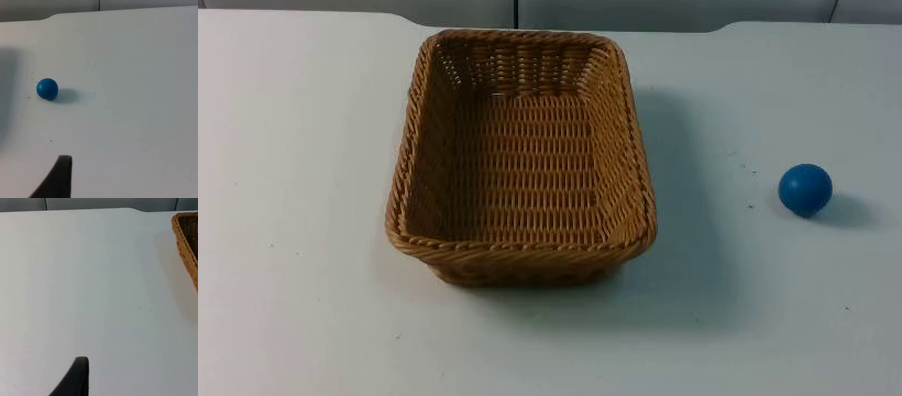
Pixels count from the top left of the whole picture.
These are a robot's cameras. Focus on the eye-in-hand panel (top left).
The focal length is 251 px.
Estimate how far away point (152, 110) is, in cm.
46.6
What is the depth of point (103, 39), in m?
0.633
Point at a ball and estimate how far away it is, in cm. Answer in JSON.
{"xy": [48, 88], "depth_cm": 45.7}
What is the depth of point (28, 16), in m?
0.779
